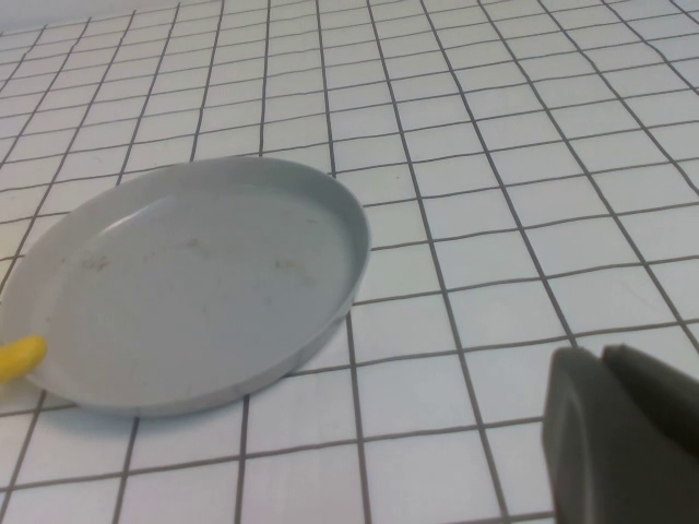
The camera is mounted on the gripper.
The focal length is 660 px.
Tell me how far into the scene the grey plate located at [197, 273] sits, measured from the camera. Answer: ~36.7 cm
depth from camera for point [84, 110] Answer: ~55.3 cm
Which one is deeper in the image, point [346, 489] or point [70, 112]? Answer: Point [70, 112]
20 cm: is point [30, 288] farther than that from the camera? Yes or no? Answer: Yes
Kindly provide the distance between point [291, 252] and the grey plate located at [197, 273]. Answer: ~5.3 cm
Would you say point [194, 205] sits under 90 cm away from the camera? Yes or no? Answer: Yes
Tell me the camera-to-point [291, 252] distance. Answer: ~37.1 cm
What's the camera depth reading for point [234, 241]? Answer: ~38.4 cm
